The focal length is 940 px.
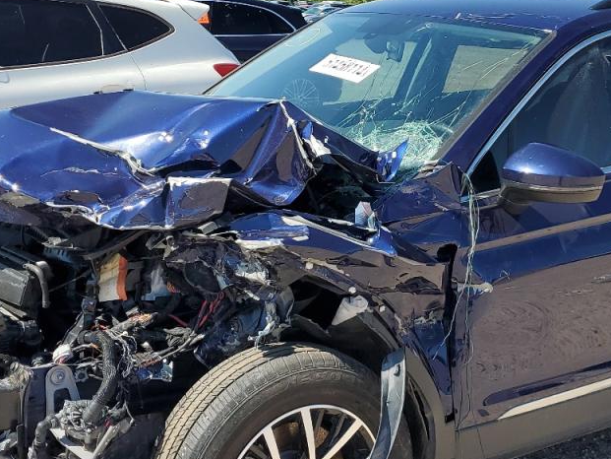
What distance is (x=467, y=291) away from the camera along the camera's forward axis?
9.59ft

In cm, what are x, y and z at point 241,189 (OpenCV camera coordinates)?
(-18, -12, 271)

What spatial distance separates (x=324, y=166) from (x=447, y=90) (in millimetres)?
679

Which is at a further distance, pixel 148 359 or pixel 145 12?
pixel 145 12

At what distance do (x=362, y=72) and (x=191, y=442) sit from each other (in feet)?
5.63

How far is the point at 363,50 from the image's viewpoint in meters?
3.81

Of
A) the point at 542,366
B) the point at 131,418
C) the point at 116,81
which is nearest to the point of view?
the point at 131,418

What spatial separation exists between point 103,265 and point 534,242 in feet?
4.52

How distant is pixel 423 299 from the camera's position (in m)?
2.86

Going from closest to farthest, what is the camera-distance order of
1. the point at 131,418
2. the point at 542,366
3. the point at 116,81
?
the point at 131,418, the point at 542,366, the point at 116,81

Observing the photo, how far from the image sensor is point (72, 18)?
6590 millimetres

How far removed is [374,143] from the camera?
3270 mm

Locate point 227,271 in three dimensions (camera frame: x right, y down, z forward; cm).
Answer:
(-22, 12, 273)

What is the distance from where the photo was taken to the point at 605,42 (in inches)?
133

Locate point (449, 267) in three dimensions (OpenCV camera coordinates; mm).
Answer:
(449, 118, 2895)

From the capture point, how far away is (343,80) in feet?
12.2

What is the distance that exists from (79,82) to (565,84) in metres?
4.06

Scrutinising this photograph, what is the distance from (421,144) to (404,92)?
1.31 feet

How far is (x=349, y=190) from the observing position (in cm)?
297

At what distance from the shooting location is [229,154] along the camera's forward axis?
2.75 metres

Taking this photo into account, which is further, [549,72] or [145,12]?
[145,12]

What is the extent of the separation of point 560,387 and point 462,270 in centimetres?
66

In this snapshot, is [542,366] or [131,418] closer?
[131,418]
